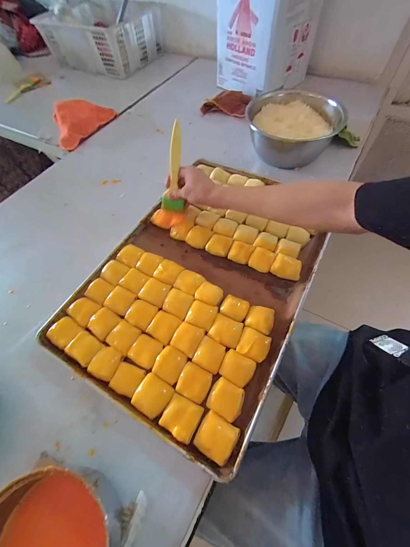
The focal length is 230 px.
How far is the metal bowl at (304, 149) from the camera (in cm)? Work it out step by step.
Edge pixels: (246, 118), (348, 118)
Real size ≈ 27.9 cm
Size in the image = 348 - 246 = 102 px
Depth = focal length × real size / size in the image = 230 × 27.9 / 102 = 62.9 cm
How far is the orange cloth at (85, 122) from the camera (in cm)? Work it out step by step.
Edge pixels: (53, 116), (117, 116)
Real size ≈ 21.5 cm
Size in the image = 117 - 53 = 64 px
Depth = focal length × real size / size in the image = 230 × 21.5 / 64 = 77.3 cm
